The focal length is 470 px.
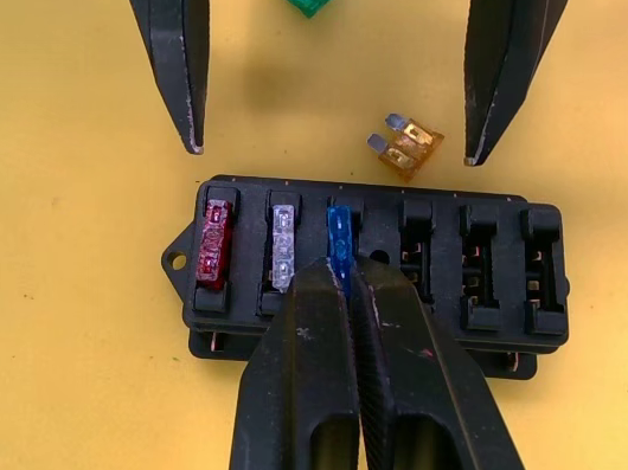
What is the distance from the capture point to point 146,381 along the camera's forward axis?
0.396ft

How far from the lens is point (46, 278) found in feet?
0.41

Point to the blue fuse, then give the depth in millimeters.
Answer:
[339, 237], 102 millimeters

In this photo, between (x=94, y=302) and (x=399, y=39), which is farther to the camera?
(x=399, y=39)

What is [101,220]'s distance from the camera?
0.13 m

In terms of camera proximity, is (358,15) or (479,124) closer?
(479,124)

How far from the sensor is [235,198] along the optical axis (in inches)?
4.22

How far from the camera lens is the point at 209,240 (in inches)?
4.04

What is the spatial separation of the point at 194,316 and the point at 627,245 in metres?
0.13

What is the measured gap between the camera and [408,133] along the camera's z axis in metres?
0.14

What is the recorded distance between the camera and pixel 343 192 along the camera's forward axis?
0.367ft

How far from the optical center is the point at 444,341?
2.74 inches

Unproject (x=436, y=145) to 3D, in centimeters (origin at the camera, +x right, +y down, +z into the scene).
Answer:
(3.8, -2.7, 14.1)

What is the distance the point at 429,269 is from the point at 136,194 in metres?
0.09

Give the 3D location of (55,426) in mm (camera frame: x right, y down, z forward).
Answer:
(-67, 50, 116)

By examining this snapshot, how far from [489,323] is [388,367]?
2.02 inches

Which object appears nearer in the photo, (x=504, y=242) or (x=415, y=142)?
(x=504, y=242)

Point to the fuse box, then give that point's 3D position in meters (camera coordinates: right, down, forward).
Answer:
(383, 226), at (0.017, -0.002, 0.110)

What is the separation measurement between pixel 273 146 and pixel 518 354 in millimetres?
89
